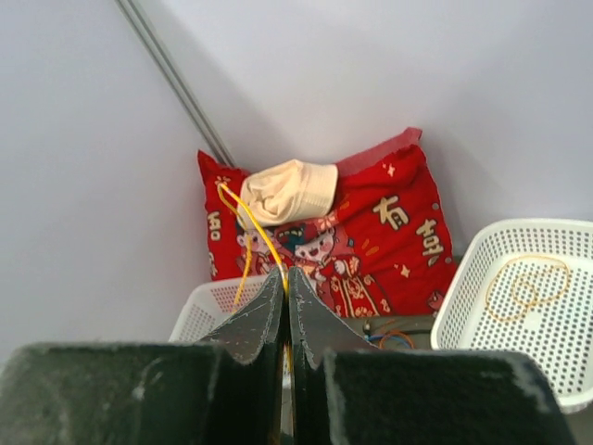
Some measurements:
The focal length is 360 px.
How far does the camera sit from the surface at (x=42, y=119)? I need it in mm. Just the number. 689
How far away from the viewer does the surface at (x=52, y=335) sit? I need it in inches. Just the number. 28.9
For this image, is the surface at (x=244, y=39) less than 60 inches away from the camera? Yes.
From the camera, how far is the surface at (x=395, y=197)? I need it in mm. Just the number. 698
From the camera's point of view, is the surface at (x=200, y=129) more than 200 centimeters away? No.
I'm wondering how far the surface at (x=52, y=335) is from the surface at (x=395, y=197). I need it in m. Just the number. 0.744
